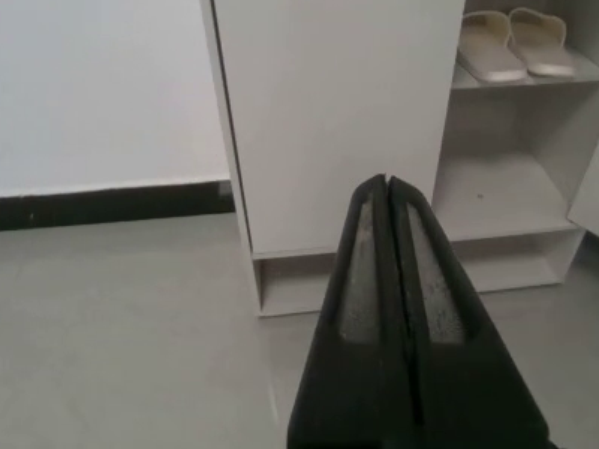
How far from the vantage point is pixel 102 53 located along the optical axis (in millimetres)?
757

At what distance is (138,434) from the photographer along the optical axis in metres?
0.679

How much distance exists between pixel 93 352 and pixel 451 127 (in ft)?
2.295

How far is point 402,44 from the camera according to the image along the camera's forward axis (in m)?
0.509

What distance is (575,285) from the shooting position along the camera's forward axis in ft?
2.636

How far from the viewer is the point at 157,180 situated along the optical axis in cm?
91.1

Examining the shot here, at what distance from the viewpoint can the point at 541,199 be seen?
2.485 feet

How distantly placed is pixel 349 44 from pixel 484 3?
0.390 metres

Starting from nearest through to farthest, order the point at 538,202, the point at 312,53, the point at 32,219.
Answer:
the point at 312,53 → the point at 538,202 → the point at 32,219

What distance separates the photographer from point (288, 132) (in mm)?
564

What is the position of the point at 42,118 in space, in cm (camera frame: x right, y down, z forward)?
(-40.6, -16.9, 81.8)

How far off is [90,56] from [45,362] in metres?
0.457

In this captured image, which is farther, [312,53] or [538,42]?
[538,42]

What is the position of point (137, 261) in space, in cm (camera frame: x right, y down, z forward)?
(-27.7, 6.3, 87.6)

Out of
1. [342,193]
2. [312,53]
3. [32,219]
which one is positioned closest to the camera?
[312,53]

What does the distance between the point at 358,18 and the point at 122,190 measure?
1.913ft

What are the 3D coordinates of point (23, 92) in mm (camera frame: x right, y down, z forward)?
(-420, -203, 786)

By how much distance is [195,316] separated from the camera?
794 millimetres

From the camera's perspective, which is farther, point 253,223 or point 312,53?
point 253,223

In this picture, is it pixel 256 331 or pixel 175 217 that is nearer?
pixel 256 331

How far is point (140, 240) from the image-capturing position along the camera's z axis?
908mm

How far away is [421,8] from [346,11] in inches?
3.08

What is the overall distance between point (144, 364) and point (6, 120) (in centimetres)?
44.4
